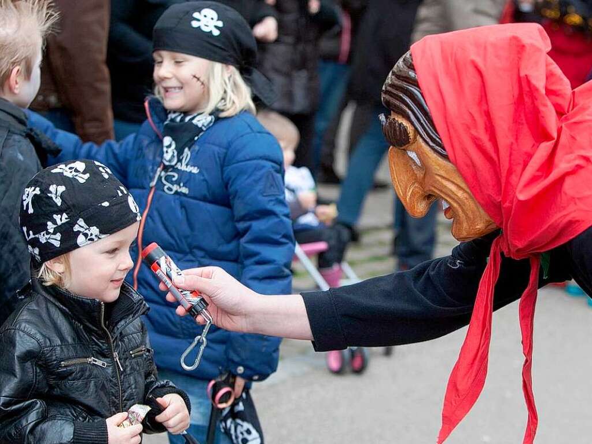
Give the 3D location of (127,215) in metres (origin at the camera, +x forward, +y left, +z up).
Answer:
(2.16, 0.41, 0.02)

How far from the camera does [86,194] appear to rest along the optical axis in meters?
2.10

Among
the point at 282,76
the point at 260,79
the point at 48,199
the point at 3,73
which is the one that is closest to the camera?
the point at 48,199

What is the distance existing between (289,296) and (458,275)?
0.45 metres

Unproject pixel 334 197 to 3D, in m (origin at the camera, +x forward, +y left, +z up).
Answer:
(7.52, -0.32, 0.20)

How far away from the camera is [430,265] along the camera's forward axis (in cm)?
239

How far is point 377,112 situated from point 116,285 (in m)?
4.04

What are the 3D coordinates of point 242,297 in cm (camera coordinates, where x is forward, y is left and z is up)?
(232, 14, -20)

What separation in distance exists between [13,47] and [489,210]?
4.87 feet

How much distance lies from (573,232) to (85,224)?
3.57 ft

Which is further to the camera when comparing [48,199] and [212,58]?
[212,58]

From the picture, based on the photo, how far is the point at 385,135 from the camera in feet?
7.15

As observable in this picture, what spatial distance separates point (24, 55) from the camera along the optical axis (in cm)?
266

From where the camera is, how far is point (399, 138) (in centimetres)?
211

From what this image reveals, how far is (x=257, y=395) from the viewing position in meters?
4.19

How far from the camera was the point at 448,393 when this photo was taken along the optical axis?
2.19 metres

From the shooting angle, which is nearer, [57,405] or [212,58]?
[57,405]

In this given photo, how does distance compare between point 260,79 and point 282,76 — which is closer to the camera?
point 260,79

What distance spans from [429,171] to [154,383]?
34.9 inches

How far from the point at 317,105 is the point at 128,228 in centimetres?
393

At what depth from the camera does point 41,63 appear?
3.88 meters

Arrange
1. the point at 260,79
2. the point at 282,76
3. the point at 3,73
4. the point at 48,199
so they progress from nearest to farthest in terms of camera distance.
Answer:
the point at 48,199, the point at 3,73, the point at 260,79, the point at 282,76

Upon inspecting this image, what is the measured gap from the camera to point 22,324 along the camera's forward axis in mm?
2060
